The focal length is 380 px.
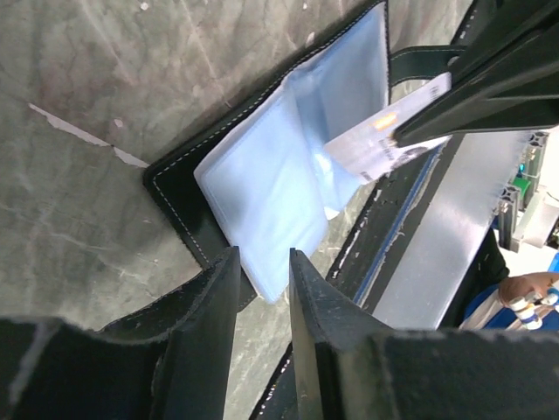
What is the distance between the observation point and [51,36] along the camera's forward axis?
0.10 metres

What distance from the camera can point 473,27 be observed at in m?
0.30

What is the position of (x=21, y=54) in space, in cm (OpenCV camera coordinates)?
(-6.7, -4.0, 9.7)

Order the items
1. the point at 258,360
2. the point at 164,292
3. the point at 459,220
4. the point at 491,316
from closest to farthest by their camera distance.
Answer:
the point at 164,292 → the point at 258,360 → the point at 459,220 → the point at 491,316

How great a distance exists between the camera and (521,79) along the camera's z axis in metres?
0.14

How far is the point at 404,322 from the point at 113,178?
457mm

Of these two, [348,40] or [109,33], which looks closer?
[109,33]

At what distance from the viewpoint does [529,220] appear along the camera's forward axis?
2.934 feet

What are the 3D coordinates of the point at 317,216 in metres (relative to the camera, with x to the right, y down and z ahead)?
(0.021, 0.004, 0.212)

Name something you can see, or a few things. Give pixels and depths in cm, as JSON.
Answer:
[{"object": "card holder", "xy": [175, 197], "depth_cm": 14.7}]

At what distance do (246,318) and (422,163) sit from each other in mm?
208

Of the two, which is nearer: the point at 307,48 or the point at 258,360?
the point at 307,48

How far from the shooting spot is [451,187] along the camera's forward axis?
0.42 metres

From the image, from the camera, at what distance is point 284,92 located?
16.3 cm

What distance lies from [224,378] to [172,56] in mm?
106

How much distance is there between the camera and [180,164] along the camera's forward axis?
14.2cm

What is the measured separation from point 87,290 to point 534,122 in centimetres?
20.3

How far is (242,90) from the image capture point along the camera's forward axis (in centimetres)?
15.5
